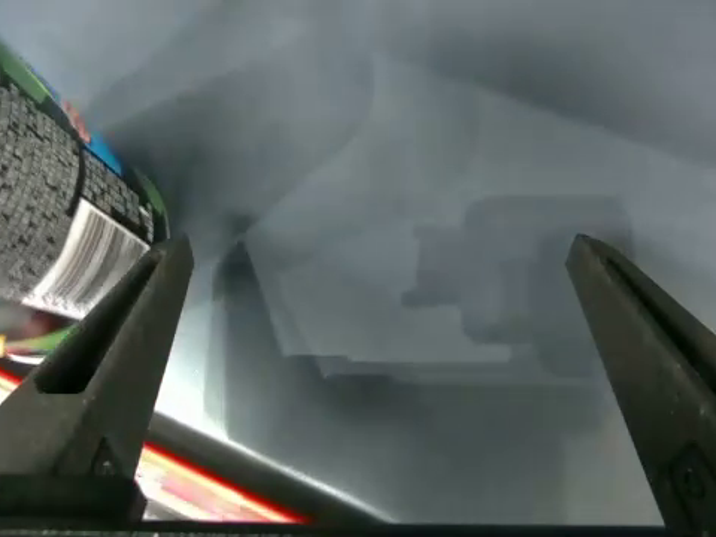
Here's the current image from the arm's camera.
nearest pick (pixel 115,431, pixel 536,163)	pixel 115,431
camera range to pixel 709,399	7.9 cm
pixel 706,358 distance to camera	8.8 cm
